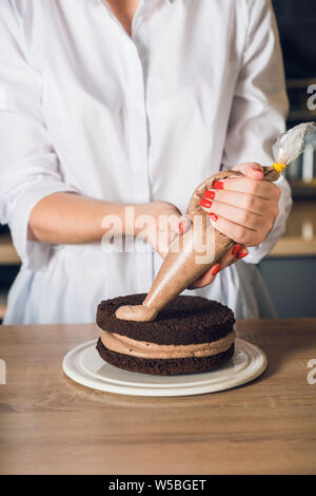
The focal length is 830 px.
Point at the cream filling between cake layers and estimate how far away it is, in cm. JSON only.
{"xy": [163, 348], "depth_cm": 109.7}
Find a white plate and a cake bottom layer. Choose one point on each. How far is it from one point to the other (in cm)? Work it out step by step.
White plate: at (161, 385), depth ≈ 106.0 cm
Cake bottom layer: at (163, 363), depth ≈ 109.9 cm
Gap across the image ≈ 2.3 cm
Depth gap = 109.9 − 106.0 = 3.9 cm
Straight-line distance = √(gap across the image² + depth gap²) = √(2.3² + 3.9²) = 4.5 cm
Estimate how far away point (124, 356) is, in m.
1.114
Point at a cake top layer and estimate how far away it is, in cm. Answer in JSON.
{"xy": [170, 321], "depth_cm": 111.0}
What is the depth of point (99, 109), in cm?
148.7
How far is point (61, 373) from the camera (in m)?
1.138
